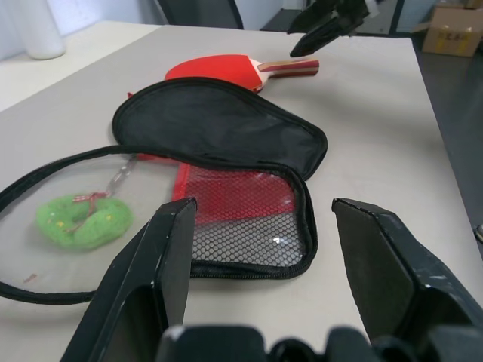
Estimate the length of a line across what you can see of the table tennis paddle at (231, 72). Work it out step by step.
True size ≈ 20.4 cm
Edges: (171, 69), (297, 76)
Size in the image = √((297 - 171)² + (76 - 69)²) = 126 px
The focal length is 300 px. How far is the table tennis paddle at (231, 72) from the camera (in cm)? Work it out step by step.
Depth = focal length · true size / size in the image = 300 · 20.4 / 126 = 48.6 cm
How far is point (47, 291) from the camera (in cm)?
20.3
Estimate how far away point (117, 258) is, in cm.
6.6
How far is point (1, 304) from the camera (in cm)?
19.7
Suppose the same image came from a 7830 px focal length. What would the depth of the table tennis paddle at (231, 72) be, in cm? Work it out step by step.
Depth = focal length · true size / size in the image = 7830 · 20.4 / 126 = 1267.7 cm
